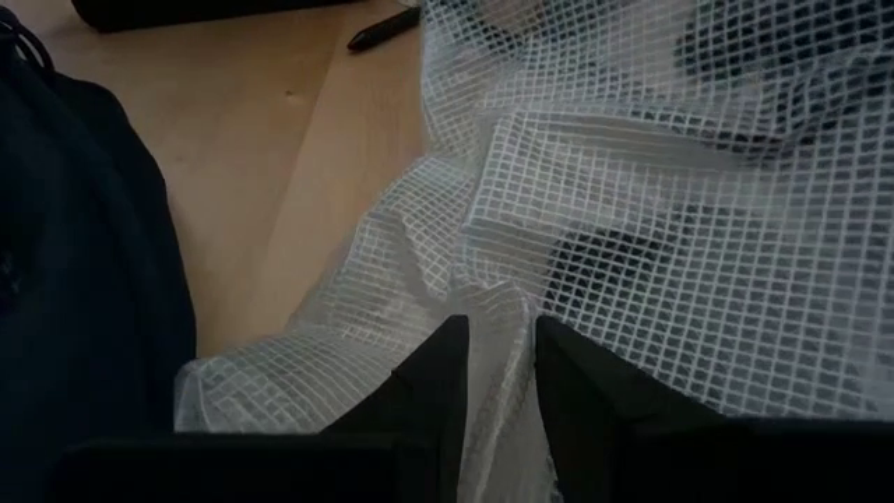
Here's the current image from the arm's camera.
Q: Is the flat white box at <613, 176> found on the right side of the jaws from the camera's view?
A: yes
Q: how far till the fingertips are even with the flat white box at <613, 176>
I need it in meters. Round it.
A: 0.06
